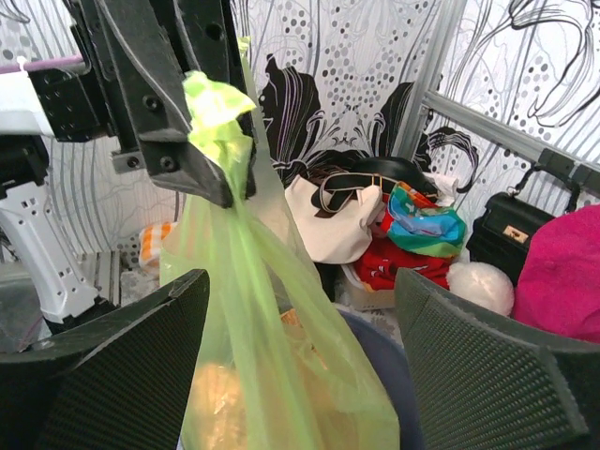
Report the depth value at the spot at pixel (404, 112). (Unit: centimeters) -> 96.1 centimeters
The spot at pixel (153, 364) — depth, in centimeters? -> 9.3 centimeters
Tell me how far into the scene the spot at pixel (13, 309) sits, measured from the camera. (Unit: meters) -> 0.687 meters
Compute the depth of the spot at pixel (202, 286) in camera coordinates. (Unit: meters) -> 0.138 meters
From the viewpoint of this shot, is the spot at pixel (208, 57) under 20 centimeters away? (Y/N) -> Y
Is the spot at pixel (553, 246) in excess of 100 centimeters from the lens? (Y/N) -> N
